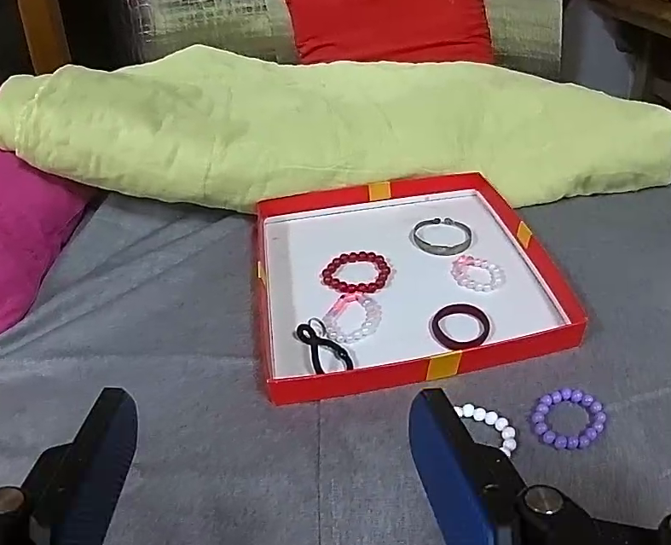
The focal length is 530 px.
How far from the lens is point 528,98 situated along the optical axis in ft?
2.12

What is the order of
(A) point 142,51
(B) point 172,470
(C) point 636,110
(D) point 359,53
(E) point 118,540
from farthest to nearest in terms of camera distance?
(A) point 142,51 > (D) point 359,53 > (C) point 636,110 > (B) point 172,470 > (E) point 118,540

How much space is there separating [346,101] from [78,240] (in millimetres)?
384

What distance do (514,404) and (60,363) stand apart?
0.39 m

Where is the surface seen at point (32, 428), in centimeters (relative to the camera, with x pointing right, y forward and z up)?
(-24.8, 36.8, -13.3)

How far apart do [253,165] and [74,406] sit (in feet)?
1.02

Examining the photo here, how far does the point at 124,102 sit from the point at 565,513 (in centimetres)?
61.2

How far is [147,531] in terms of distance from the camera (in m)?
0.30

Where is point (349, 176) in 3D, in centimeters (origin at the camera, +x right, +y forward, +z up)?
(1.7, 58.2, 10.7)

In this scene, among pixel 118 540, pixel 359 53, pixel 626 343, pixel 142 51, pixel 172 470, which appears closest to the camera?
pixel 118 540

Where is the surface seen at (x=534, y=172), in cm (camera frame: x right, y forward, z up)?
(24.4, 59.8, 11.9)

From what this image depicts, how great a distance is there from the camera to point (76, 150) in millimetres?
520

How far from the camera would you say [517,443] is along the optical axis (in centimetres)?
34.4

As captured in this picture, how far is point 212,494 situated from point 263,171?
351 millimetres

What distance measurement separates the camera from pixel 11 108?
1.678ft

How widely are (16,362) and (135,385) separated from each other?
0.443ft

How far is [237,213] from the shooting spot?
61.8 cm

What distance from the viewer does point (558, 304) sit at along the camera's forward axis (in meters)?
0.44

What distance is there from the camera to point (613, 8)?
34.40 inches

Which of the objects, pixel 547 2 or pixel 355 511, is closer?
pixel 355 511

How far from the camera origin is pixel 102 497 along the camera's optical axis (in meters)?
0.08

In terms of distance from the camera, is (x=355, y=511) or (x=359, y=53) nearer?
(x=355, y=511)

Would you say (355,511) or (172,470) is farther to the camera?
(172,470)
